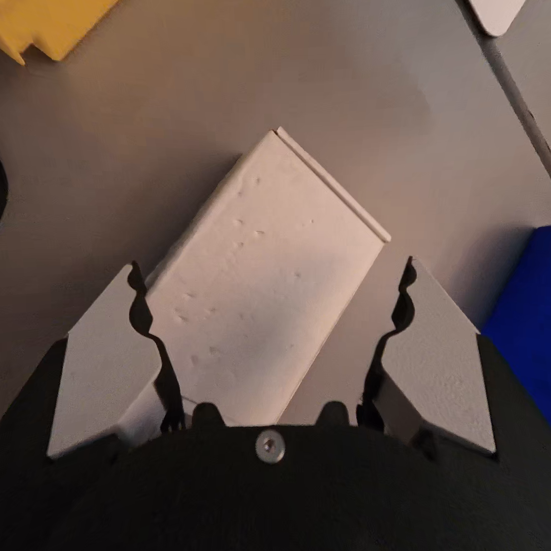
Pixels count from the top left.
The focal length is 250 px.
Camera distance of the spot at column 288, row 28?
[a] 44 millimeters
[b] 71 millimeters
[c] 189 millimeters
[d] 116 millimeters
[c]
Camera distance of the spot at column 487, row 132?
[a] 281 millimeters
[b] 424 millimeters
[a]
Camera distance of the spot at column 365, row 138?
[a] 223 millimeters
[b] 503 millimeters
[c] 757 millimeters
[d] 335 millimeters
[a]
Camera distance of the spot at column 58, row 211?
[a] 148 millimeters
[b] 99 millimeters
[a]
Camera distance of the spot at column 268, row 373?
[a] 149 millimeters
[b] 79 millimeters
[a]
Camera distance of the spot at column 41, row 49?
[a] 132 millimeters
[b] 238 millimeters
[a]
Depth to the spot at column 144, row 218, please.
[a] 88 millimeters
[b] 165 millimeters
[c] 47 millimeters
[b]
